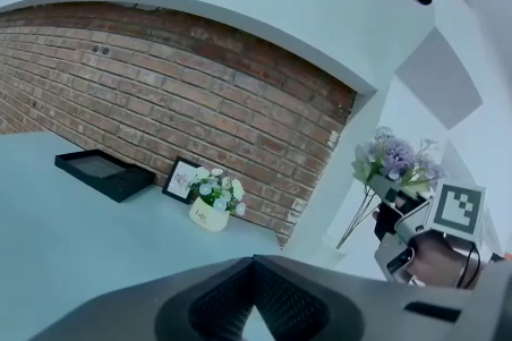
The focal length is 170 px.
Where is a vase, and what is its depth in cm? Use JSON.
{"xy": [203, 214], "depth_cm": 50.2}
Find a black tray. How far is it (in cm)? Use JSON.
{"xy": [114, 178], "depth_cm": 46.8}
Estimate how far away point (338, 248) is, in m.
0.265
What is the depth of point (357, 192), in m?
0.492
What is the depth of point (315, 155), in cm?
66.4
